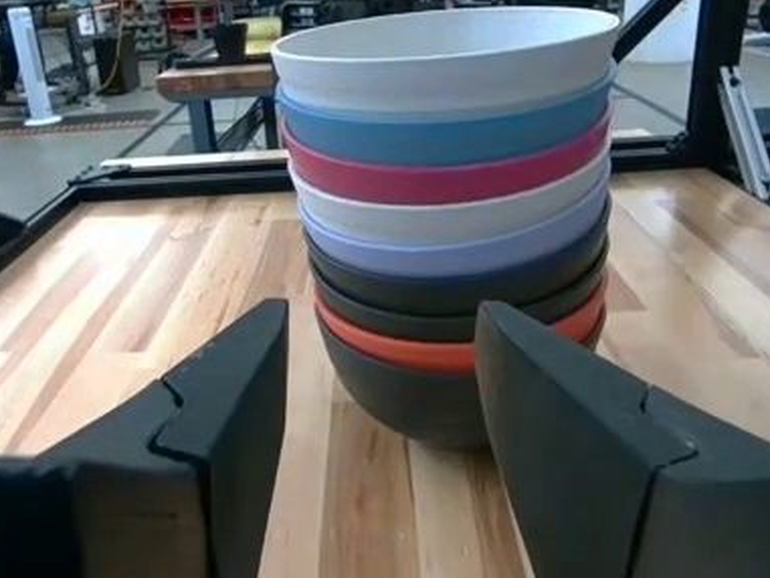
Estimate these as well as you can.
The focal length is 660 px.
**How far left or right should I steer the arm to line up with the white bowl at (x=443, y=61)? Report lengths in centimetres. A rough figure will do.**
3 centimetres right

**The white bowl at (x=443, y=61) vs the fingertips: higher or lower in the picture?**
higher

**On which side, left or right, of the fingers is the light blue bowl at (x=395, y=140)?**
right

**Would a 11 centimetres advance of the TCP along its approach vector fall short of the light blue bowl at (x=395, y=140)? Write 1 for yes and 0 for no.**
1

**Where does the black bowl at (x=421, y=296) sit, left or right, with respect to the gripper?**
right

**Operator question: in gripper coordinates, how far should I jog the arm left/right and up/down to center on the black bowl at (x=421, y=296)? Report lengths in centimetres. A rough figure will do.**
3 centimetres right / 7 centimetres down

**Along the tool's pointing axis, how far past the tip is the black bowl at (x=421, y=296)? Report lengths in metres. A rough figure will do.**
0.15 metres

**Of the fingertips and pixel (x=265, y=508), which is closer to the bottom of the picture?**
pixel (x=265, y=508)

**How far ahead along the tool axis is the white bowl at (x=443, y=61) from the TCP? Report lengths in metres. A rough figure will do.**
0.14 metres

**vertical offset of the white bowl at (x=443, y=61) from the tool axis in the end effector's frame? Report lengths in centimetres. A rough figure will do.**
3 centimetres up

